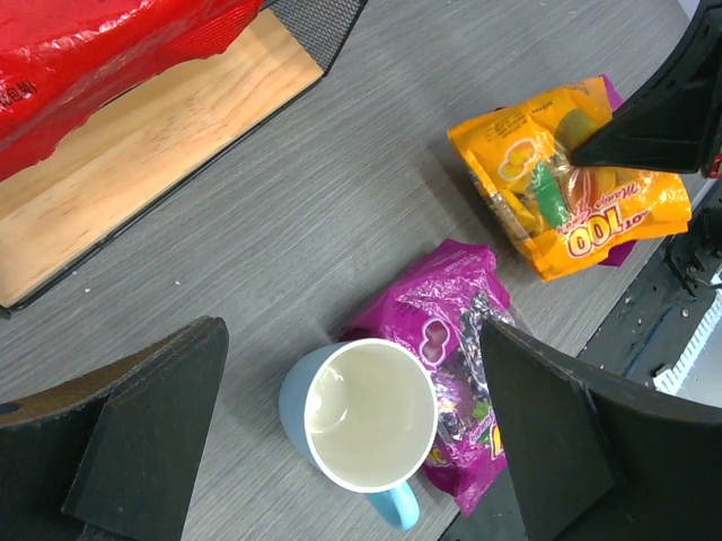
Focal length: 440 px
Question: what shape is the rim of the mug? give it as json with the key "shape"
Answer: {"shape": "round"}

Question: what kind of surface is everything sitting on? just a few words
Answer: a grey wood-grain tabletop

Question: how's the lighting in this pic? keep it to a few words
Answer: bright and fairly even

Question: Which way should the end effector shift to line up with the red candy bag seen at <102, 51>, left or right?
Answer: left

